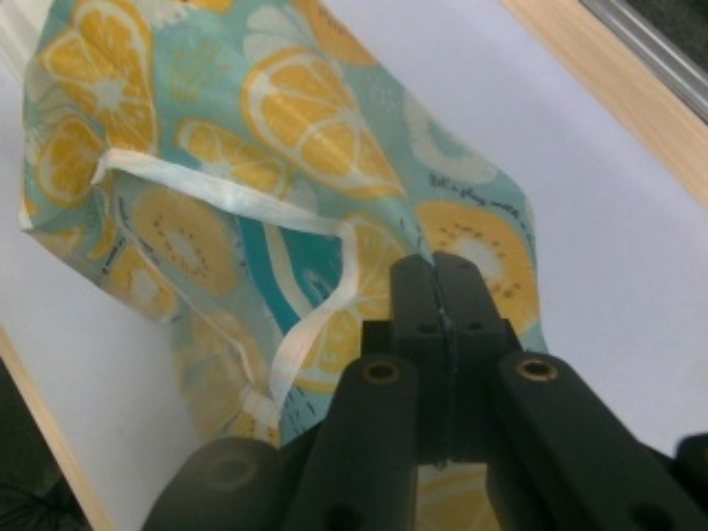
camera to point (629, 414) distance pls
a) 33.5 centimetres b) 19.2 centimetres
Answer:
a
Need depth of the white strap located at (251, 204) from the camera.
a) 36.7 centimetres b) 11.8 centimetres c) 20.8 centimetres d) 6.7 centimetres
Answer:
b
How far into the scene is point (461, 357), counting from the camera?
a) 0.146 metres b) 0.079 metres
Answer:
b
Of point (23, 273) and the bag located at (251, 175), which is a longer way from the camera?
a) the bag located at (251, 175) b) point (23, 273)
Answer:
b
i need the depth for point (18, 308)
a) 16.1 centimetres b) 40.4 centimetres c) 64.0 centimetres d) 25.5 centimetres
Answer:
b
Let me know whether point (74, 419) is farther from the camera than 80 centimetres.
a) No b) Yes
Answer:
a
